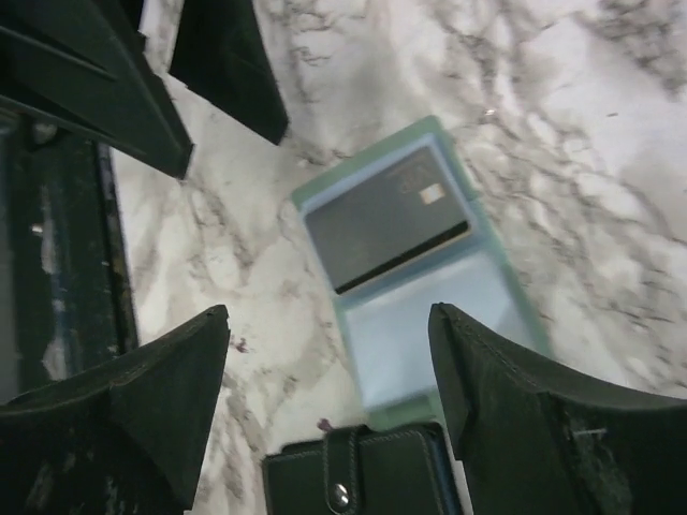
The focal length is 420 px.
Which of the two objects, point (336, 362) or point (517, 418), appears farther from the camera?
point (336, 362)

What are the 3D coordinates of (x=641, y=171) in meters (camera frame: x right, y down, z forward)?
(0.146, -0.045, 0.207)

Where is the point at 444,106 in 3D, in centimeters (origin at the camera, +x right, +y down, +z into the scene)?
(5.9, -9.3, 25.4)

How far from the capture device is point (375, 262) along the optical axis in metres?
0.240

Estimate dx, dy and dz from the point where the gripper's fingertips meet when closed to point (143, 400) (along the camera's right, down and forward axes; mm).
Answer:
(-35, 9, -65)

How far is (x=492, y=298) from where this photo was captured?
0.211m

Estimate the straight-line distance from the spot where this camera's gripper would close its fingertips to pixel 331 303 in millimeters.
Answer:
116

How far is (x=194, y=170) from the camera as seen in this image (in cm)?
33.1

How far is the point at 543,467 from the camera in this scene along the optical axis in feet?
0.207

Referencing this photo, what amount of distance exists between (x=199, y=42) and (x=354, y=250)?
0.137 meters

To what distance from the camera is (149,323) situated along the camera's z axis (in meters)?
0.327

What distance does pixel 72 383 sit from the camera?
0.083 m

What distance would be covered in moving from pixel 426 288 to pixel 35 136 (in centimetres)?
43.1

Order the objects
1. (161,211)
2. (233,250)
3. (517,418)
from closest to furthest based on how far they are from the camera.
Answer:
(517,418), (233,250), (161,211)

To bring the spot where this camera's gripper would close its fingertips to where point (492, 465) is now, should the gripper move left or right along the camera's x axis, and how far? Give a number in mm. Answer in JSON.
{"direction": "right", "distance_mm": 36}

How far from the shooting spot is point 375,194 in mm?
244

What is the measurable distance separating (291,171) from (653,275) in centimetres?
21.9

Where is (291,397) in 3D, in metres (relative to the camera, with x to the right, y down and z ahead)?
(-0.035, 0.087, 0.267)

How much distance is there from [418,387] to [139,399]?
0.509ft

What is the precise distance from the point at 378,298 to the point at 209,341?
133mm

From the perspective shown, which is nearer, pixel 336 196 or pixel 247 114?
pixel 247 114

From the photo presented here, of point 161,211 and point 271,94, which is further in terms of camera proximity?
point 161,211

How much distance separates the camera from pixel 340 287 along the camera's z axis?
0.810 feet

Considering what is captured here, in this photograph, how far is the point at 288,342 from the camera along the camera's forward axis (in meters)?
0.273

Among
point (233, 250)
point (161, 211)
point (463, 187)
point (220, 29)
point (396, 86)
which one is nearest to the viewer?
point (220, 29)

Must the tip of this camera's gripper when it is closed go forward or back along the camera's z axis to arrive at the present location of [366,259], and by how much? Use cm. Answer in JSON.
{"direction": "forward", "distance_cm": 9.3}

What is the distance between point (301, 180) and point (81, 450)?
23.9cm
